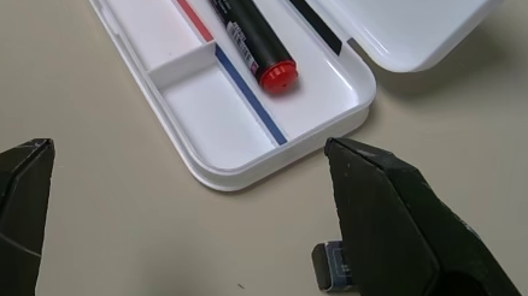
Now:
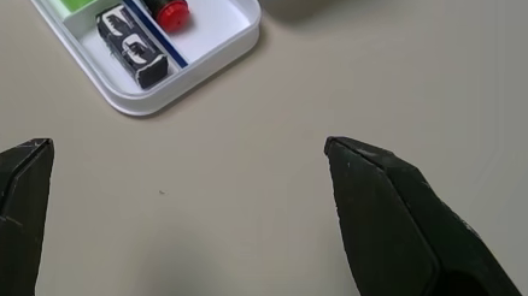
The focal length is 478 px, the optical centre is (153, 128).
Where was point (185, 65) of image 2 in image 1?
[282, 139]
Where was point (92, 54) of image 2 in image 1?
[177, 113]
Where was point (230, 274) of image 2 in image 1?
out of view
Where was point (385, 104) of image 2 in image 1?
[523, 215]
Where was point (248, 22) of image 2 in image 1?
[360, 96]
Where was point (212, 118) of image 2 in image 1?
[308, 205]
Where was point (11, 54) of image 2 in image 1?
[88, 102]
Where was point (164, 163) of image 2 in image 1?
[247, 251]
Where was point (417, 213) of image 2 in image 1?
on the gripper
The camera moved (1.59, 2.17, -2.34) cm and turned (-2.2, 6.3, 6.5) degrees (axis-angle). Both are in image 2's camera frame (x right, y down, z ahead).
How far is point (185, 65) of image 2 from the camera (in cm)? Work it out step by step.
Same point in image 1: (282, 139)
Lens distortion: small
Corrected for the turn = (282, 139) rotated by (2.2, -6.3, -6.5) degrees = (227, 109)
Disparity in y = 109 - 65 = 44 px
Pixels from centre = 109 - 128 = -19 px
Depth = (focal length * move down - pixels from centre * move ahead) / disparity = (478 * 2.17 - (-19) * (-2.34)) / 44 = (1037.26 - 44.46) / 44 = 992.8 / 44 = 22.6 cm
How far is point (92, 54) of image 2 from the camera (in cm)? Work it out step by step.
Same point in image 1: (177, 113)
Lens distortion: small
Corrected for the turn = (177, 113) rotated by (2.2, -6.3, -6.5) degrees = (122, 95)
Disparity in y = 95 - 54 = 41 px
Pixels from centre = 95 - 128 = -33 px
Depth = (focal length * move down - pixels from centre * move ahead) / disparity = (478 * 2.17 - (-33) * (-2.34)) / 41 = (1037.26 - 77.22) / 41 = 960.04 / 41 = 23.4 cm
